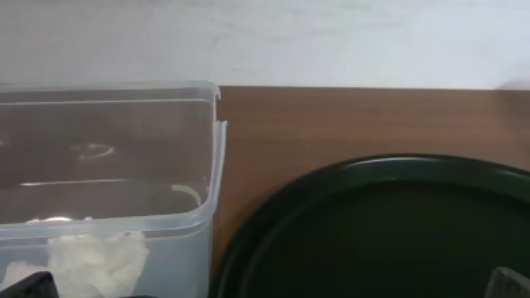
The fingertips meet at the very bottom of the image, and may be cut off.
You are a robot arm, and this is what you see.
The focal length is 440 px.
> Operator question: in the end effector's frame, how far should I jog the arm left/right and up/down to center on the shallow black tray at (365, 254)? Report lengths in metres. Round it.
right 0.07 m, then down 0.16 m
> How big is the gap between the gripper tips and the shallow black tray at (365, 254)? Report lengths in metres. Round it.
0.26 m
